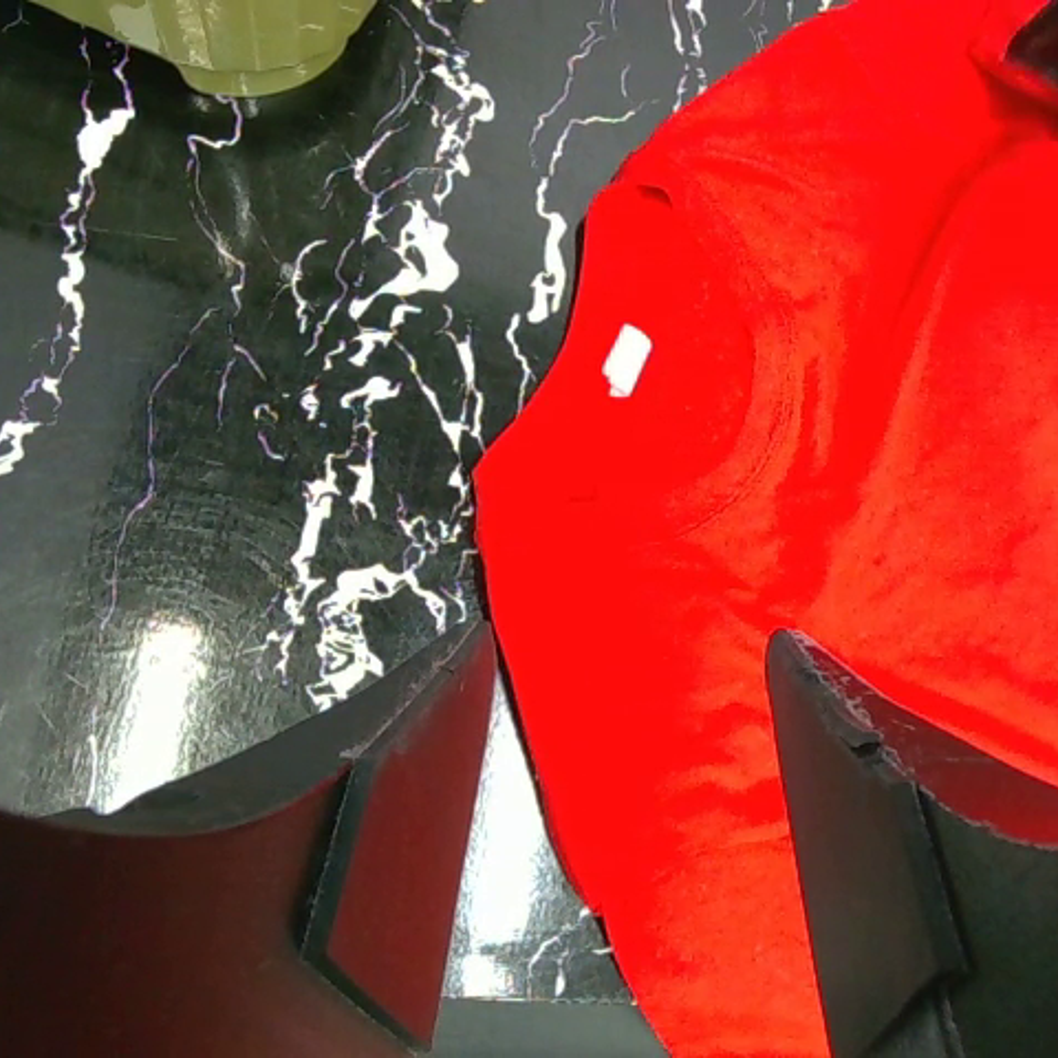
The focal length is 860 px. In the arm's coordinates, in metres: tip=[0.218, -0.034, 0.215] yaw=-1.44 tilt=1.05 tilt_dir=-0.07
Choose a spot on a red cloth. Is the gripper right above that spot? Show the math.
Red cloth: at (981, 413)
Where the gripper would land: (460, 655)
Error right in the picture ~ 0.258 m
Error up in the picture ~ 0.127 m
Picture right, in the arm's axes = (cos(yaw), sin(yaw)) = (cos(-1.44), sin(-1.44)) = (0.130, -0.991)
Picture up, in the arm's axes = (-sin(yaw), cos(yaw)) = (0.991, 0.130)
Move = error right * picture right + error up * picture up = 0.258 * (0.130, -0.991) + 0.127 * (0.991, 0.130) = (0.159, -0.239) m
Goal = tip + move = (0.218, -0.034) + (0.159, -0.239) = (0.377, -0.273) m
Length of the move = sqrt(0.159**2 + (-0.239)**2) = 0.287 m
Lined up (within 0.02 m)? 0.287 >= 0.02, so no
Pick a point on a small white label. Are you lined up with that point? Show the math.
Small white label: at (629, 353)
Where the gripper would land: (460, 655)
Error right in the picture ~ 0.067 m
Error up in the picture ~ 0.132 m
Picture right, in the arm's axes = (cos(yaw), sin(yaw)) = (cos(-1.44), sin(-1.44)) = (0.130, -0.991)
Picture up, in the arm's axes = (-sin(yaw), cos(yaw)) = (0.991, 0.130)
Move = error right * picture right + error up * picture up = 0.067 * (0.130, -0.991) + 0.132 * (0.991, 0.130) = (0.140, -0.049) m
Goal = tip + move = (0.218, -0.034) + (0.140, -0.049) = (0.358, -0.083) m
Length of the move = sqrt(0.140**2 + (-0.049)**2) = 0.148 m
Lined up (within 0.02 m)? 0.148 >= 0.02, so no
